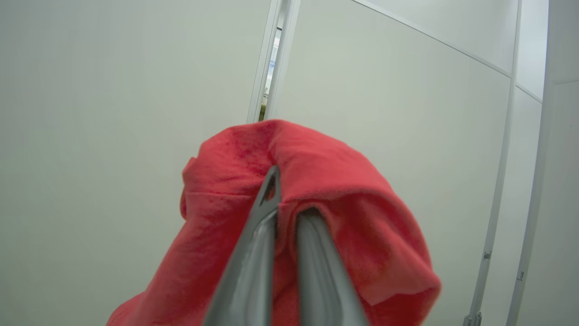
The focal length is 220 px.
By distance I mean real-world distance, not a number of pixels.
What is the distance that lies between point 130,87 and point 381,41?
729 millimetres

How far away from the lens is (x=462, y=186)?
897mm

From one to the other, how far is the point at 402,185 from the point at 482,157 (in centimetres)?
47.2

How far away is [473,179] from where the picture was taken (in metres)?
0.92

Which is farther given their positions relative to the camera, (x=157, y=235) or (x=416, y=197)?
(x=416, y=197)

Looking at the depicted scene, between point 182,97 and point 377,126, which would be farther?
point 377,126

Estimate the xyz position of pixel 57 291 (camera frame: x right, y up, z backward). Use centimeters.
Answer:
(-50.0, -28.2, -44.6)

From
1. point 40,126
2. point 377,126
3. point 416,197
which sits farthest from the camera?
point 416,197

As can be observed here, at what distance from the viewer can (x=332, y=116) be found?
67.0 centimetres

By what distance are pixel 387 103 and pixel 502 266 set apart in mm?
979

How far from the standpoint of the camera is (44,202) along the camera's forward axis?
433mm

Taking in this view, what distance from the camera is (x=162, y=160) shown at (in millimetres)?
517

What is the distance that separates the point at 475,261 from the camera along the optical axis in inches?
38.23

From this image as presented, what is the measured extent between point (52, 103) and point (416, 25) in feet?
3.42

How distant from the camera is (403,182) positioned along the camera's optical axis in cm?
78.4

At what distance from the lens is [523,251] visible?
95.3 cm

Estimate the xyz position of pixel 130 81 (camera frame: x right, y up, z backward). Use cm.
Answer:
(-35.1, 18.0, -48.4)

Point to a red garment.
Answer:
(326,172)
